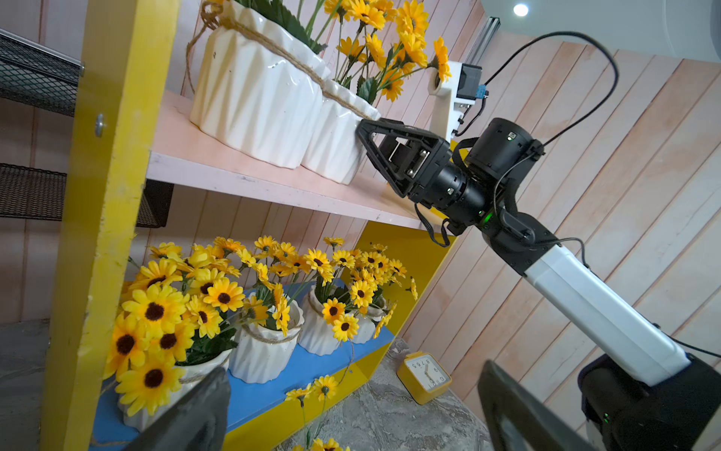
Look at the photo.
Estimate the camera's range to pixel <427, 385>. Estimated at 64.9 cm.
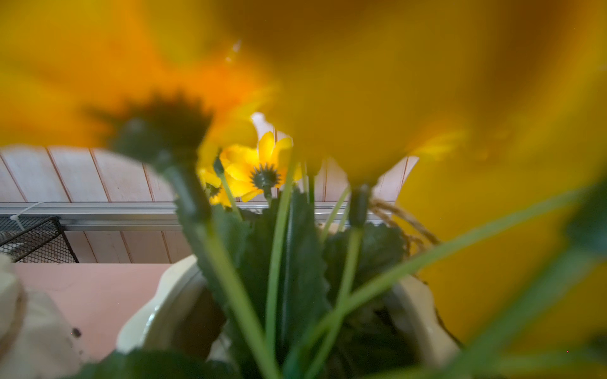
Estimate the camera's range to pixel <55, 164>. Estimated at 34.6 cm.
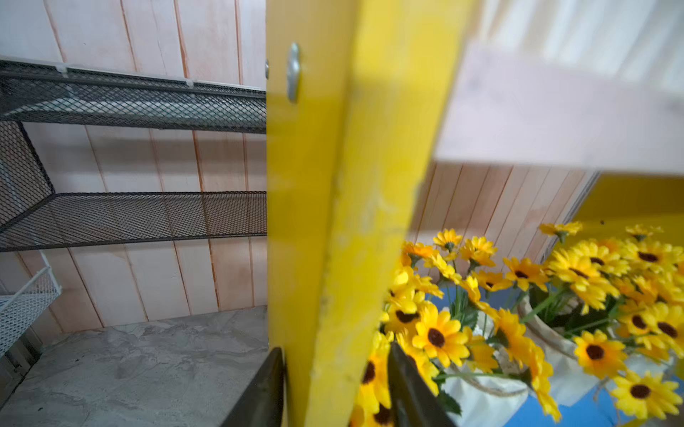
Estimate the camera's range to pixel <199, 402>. Estimated at 34.2 cm.
